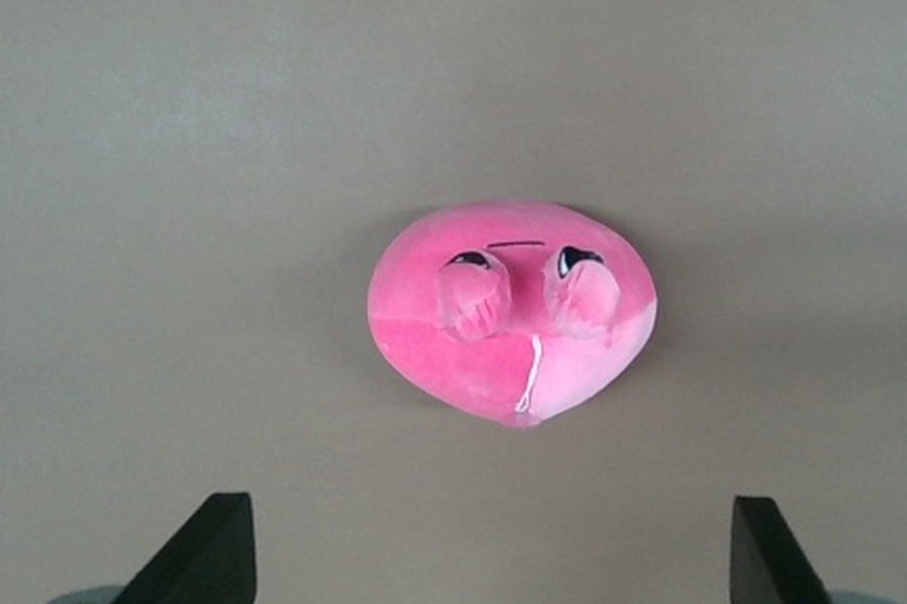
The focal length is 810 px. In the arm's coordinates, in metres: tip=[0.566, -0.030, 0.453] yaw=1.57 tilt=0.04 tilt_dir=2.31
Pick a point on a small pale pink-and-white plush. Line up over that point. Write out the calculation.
Small pale pink-and-white plush: at (510, 308)
Going straight down, the gripper lands at: (510, 318)
Error right in the image ~ 0.001 m
Error up in the image ~ 0.006 m
Image right, in the arm's axes = (cos(yaw), sin(yaw)) = (cos(1.57), sin(1.57)) = (0.001, 1.000)
Image up, in the arm's axes = (-sin(yaw), cos(yaw)) = (-1.000, 0.001)
Move = error right * image right + error up * image up = 0.001 * (0.001, 1.000) + 0.006 * (-1.000, 0.001) = (-0.006, 0.001) m
Target = tip + move = (0.566, -0.030) + (-0.006, 0.001) = (0.560, -0.029) m
Length of the move = sqrt((-0.006)**2 + 0.001**2) = 0.006 m
Lined up before moving (within 0.02 m)? 0.006 < 0.02, so yes
